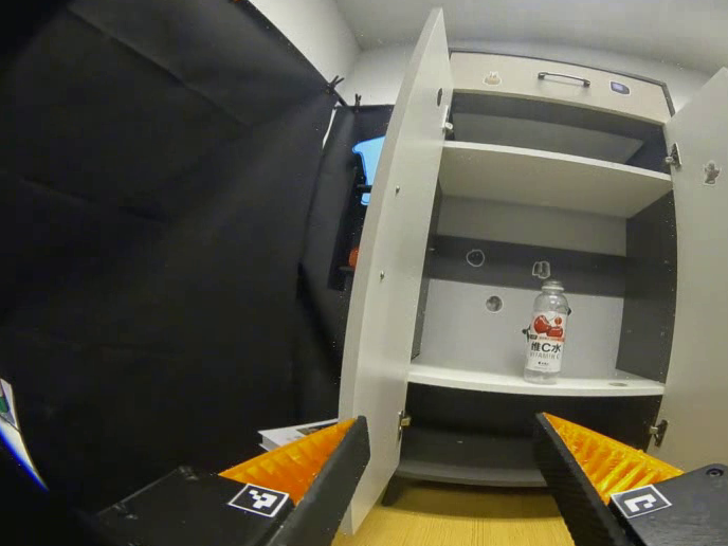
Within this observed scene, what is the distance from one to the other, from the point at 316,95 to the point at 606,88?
0.988m

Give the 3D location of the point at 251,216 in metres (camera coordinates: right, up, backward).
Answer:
(-0.337, 0.180, -0.952)

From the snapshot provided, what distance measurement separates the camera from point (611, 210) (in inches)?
23.97

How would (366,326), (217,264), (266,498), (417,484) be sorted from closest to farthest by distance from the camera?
(266,498) → (366,326) → (417,484) → (217,264)

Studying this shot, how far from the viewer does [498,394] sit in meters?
0.666

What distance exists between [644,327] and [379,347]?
0.564 metres

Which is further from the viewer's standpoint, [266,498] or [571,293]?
[571,293]

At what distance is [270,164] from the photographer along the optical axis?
99.6 cm

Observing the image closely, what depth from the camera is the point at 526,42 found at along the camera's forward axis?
1503mm

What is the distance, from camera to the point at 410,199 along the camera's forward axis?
0.368 meters

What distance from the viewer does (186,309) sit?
31.13 inches

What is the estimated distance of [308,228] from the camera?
1.154m

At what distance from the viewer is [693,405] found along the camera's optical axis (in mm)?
277

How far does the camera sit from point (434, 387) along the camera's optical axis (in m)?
0.706

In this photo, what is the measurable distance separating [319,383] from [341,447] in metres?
1.076

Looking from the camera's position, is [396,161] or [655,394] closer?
[396,161]

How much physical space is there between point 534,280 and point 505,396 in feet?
1.000

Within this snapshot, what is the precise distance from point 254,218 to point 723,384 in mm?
1121

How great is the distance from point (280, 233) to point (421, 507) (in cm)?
91.8

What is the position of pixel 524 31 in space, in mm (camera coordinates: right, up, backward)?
(818, 1710, -1418)

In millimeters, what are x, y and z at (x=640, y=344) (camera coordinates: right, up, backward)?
(538, -171, -504)

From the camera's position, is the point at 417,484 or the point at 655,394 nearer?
the point at 655,394

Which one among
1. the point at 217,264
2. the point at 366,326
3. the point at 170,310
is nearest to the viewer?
the point at 366,326
